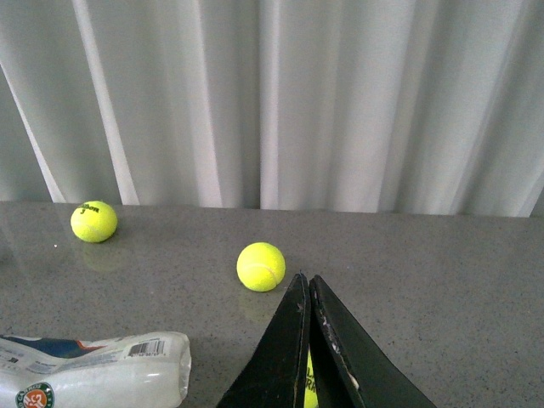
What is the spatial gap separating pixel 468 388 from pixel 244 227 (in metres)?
0.401

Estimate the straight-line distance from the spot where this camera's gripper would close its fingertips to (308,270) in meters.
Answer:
0.428

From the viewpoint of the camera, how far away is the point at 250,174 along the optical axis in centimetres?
67.2

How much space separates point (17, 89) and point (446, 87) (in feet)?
2.331

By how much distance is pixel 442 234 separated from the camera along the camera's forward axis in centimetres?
61.0

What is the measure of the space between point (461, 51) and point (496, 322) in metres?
0.406

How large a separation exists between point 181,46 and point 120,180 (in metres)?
0.279

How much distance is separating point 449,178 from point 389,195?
0.370 ft

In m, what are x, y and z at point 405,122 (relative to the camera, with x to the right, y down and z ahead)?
(0.240, -0.155, 0.610)

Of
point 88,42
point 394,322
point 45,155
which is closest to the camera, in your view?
point 394,322

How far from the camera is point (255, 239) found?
0.588 metres

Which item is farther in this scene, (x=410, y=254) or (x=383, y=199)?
(x=383, y=199)

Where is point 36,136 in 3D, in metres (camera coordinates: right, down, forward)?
(-0.417, -0.127, 0.593)

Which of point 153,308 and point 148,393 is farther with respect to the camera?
point 153,308

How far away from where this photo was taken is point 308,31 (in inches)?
20.32

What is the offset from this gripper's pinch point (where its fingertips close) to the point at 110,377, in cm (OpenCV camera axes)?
(-15.0, 12.7, 19.4)

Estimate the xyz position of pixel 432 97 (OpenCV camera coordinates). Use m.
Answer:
(0.280, -0.195, 0.590)

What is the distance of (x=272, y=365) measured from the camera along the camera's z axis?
65 mm

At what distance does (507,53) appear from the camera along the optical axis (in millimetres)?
514

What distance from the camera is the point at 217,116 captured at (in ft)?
1.884

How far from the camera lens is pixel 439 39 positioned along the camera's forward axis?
540 millimetres

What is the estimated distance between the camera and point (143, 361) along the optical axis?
0.302 meters

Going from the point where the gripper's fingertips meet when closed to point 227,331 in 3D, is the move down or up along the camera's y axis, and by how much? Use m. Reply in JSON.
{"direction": "down", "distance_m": 0.130}

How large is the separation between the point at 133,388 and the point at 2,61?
54.1 cm

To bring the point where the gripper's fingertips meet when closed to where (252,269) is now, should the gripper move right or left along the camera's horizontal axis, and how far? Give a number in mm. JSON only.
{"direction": "left", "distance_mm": 35}

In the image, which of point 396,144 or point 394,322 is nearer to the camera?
point 394,322

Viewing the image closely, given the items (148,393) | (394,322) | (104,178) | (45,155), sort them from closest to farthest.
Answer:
(148,393) < (394,322) < (45,155) < (104,178)
